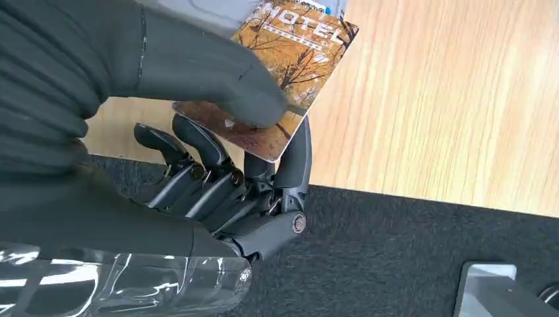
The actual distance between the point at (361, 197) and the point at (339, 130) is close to 897 mm.
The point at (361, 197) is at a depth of 1058 mm.
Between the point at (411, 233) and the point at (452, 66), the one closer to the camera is the point at (452, 66).
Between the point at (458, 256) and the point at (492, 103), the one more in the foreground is the point at (492, 103).
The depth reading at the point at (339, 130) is 214 mm.
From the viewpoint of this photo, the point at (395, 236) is 1126 mm away.
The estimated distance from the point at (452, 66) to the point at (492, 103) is 54 mm.
